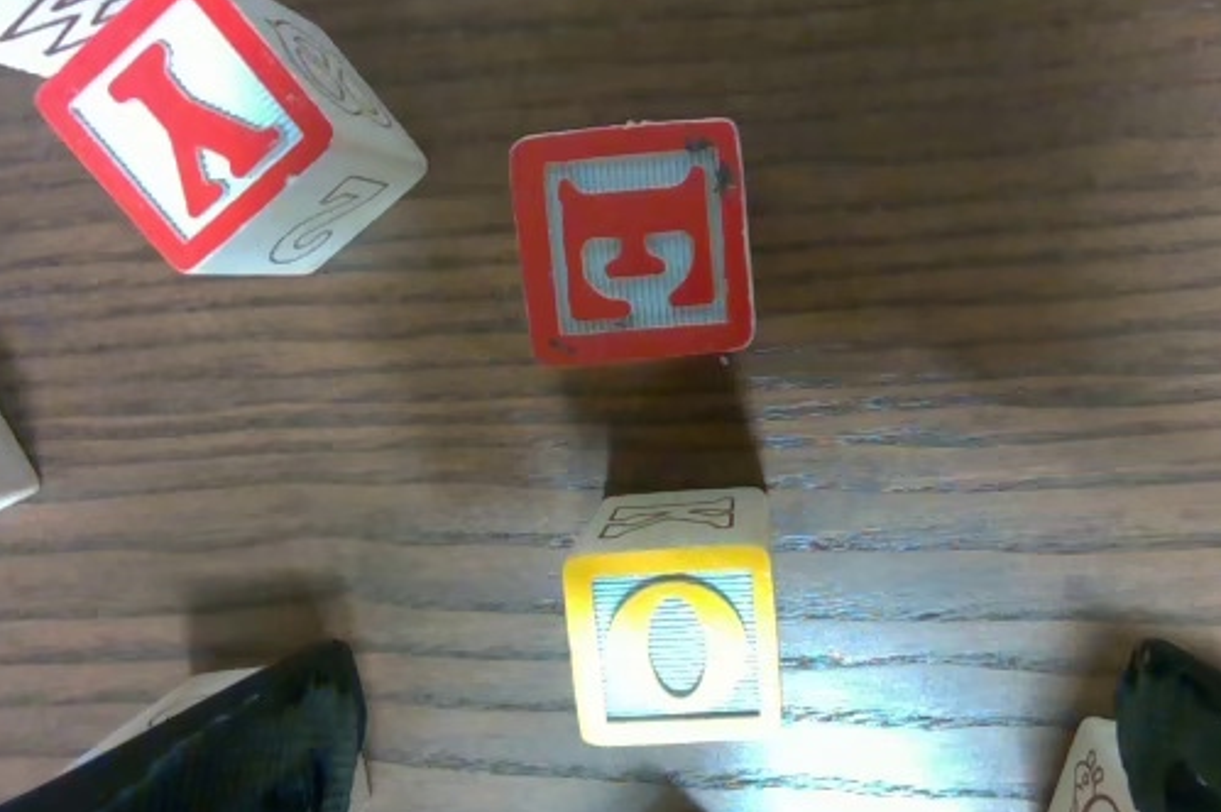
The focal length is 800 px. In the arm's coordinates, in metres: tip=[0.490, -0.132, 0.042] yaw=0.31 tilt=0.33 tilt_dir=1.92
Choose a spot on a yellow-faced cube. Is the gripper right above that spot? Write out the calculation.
Yellow-faced cube: at (671, 627)
Where the gripper would land: (723, 639)
Error right in the image ≈ -0.007 m
Error up in the image ≈ 0.001 m
Image right, in the arm's axes = (cos(yaw), sin(yaw)) = (cos(0.31), sin(0.31)) = (0.952, 0.305)
Image up, in the arm's axes = (-sin(yaw), cos(yaw)) = (-0.305, 0.952)
Move = error right × image right + error up × image up = -0.007 × (0.952, 0.305) + 0.001 × (-0.305, 0.952) = (-0.007, -0.001) m
Goal = tip + move = (0.490, -0.132) + (-0.007, -0.001) = (0.483, -0.133) m
Length of the move = √((-0.007)² + (-0.001)²) = 0.007 m
Lined up (within 0.02 m)? 0.007 < 0.02, so yes
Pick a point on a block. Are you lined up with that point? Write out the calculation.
Block: at (211, 108)
Where the gripper would land: (723, 639)
Error right in the image ≈ -0.068 m
Error up in the image ≈ 0.070 m
Image right, in the arm's axes = (cos(yaw), sin(yaw)) = (cos(0.31), sin(0.31)) = (0.952, 0.305)
Image up, in the arm's axes = (-sin(yaw), cos(yaw)) = (-0.305, 0.952)
Move = error right × image right + error up × image up = -0.068 × (0.952, 0.305) + 0.070 × (-0.305, 0.952) = (-0.086, 0.046) m
Goal = tip + move = (0.490, -0.132) + (-0.086, 0.046) = (0.404, -0.086) m
Length of the move = √((-0.086)² + 0.046²) = 0.098 m
Lined up (within 0.02 m)? 0.098 ≥ 0.02, so no
